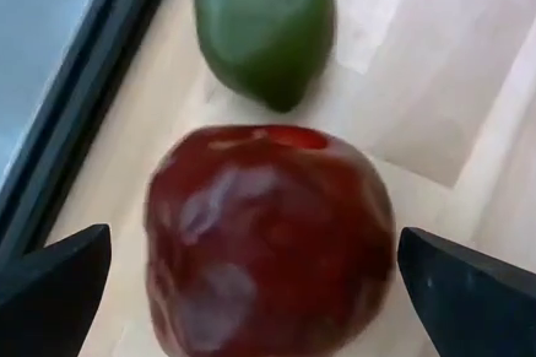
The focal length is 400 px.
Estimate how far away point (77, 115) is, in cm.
17.1
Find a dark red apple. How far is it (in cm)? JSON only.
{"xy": [263, 248], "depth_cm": 8.7}
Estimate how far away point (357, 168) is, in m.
0.10
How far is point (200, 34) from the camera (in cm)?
13.1
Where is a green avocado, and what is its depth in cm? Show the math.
Location: (266, 15)
Opposite edges: (196, 30), (334, 30)
Size in pixels = 334 - 196 = 138 px
Actual size ≈ 4.6 cm
Distance from the camera = focal length · actual size / size in pixels = 400 · 4.6 / 138 = 13.3 cm
